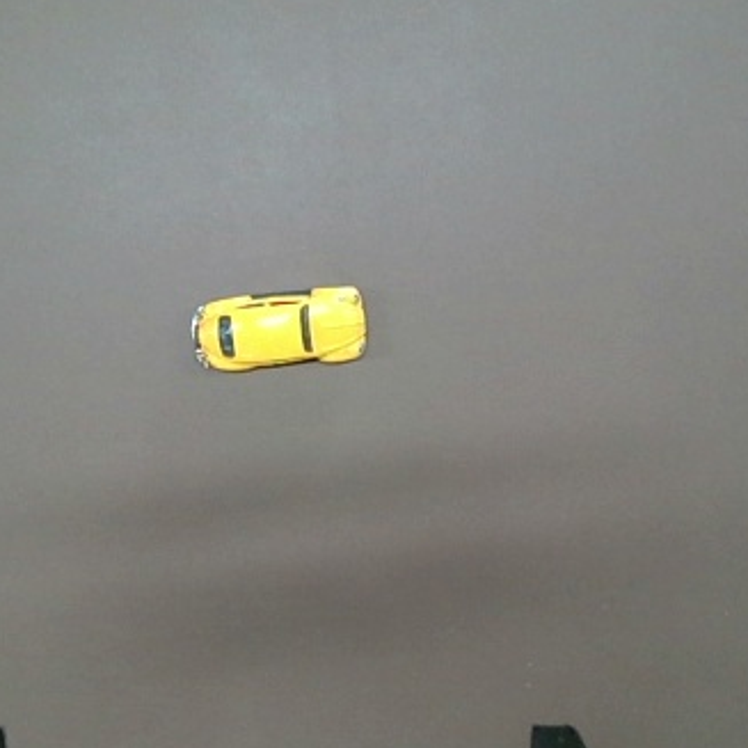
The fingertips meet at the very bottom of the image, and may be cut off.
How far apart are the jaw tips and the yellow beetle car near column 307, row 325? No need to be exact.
about 0.41 metres
